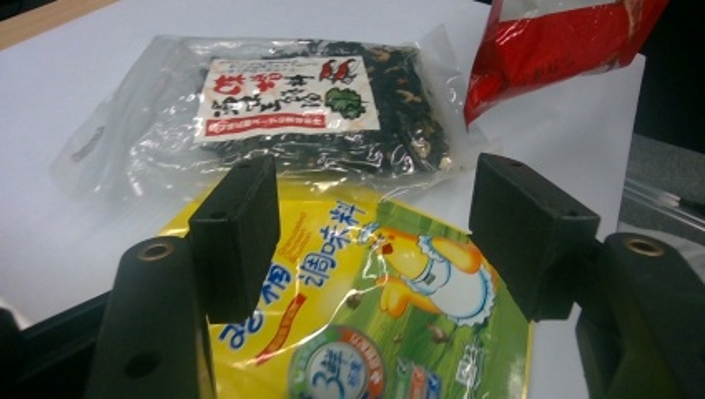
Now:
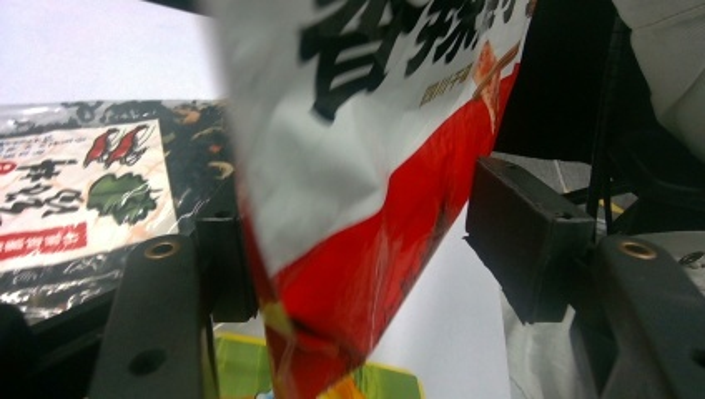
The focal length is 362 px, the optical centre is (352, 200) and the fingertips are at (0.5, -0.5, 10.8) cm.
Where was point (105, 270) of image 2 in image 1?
[337, 143]
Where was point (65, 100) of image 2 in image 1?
[300, 37]
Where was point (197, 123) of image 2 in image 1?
[388, 62]
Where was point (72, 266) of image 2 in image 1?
[319, 137]
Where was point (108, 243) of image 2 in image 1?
[338, 128]
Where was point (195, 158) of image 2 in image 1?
[388, 85]
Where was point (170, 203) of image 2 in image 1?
[374, 111]
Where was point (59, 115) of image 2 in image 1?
[297, 47]
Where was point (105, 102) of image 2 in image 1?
[324, 41]
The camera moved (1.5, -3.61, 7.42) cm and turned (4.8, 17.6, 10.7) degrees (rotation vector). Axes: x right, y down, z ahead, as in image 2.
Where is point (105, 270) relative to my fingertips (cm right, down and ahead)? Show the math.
Match in image 1: (337, 143)
Lens distortion: small
Corrected for the turn = (337, 143) rotated by (-4.8, -17.6, -10.7) degrees = (213, 186)
Disparity in x = 213 − 105 = 108 px
Pixels from centre = 213 − 352 = -139 px
Depth = (focal length × move right − pixels from centre × move ahead) / disparity = (362 × 1.5 − (-139) × 7.42) / 108 = (543 − (-1031.38)) / 108 = 1574.38 / 108 = 14.6 cm
Right of the camera = (x − centre x) × depth / focal length = (105 − 352) × 14.6 / 362 = -10.0 cm
Down from the camera = (y − centre y) × depth / focal length = (270 − 200) × 14.6 / 362 = 2.8 cm
From the fingertips = (right, down, depth) − fingertips = (-10.0, 2.8, 14.6) − (0.5, -0.5, 10.8) = (-10.5, 3.3, 3.8) cm
Between the fingers? no
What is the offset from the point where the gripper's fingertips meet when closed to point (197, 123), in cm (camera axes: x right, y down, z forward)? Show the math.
Match in image 1: (388, 62)
Lens distortion: small
Corrected for the turn = (388, 62) rotated by (-4.8, -17.6, -10.7) degrees = (253, 99)
Disparity in x = 253 − 197 = 56 px
Pixels from centre = 253 − 352 = -99 px
Depth = (focal length × move right − pixels from centre × move ahead) / disparity = (362 × 1.5 − (-99) × 7.42) / 56 = (543 − (-734.58)) / 56 = 1277.58 / 56 = 22.8 cm
Right of the camera = (x − centre x) × depth / focal length = (197 − 352) × 22.8 / 362 = -9.8 cm
Down from the camera = (y − centre y) × depth / focal length = (123 − 200) × 22.8 / 362 = -4.8 cm
From the fingertips = (right, down, depth) − fingertips = (-9.8, -4.8, 22.8) − (0.5, -0.5, 10.8) = (-10.3, -4.3, 12.0) cm
Between the fingers? no
